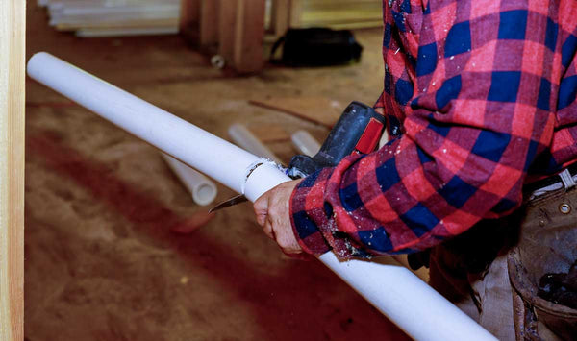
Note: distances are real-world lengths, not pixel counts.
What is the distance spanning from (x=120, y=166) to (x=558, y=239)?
2.49 m

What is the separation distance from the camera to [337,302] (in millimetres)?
2377

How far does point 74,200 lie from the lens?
2893 mm

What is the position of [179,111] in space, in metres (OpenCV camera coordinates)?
(-0.72, -0.39, 3.93)

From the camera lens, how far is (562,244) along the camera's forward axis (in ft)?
3.83

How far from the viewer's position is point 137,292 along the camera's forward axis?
2.35 meters

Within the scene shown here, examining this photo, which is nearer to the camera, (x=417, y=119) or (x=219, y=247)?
(x=417, y=119)

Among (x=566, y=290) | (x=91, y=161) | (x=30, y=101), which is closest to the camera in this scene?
(x=566, y=290)

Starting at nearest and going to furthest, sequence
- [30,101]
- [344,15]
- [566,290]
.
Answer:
1. [566,290]
2. [30,101]
3. [344,15]

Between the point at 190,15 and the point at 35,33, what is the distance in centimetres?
133

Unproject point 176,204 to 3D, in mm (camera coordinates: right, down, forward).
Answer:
(-549, 165, 2938)

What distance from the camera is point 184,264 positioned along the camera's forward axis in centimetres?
252

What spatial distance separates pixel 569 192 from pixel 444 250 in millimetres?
330

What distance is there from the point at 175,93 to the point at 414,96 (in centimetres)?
342

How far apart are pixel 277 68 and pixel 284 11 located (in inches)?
22.0

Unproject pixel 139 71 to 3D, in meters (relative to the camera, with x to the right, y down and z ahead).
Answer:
(-1.13, -0.75, 4.57)

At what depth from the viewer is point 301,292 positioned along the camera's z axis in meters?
2.40

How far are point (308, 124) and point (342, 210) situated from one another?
2.96 metres

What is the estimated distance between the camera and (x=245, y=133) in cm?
348

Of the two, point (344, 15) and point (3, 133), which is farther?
point (344, 15)

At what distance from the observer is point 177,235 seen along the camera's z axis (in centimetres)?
270

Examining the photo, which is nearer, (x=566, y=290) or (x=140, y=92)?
(x=566, y=290)

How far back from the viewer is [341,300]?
7.84 feet
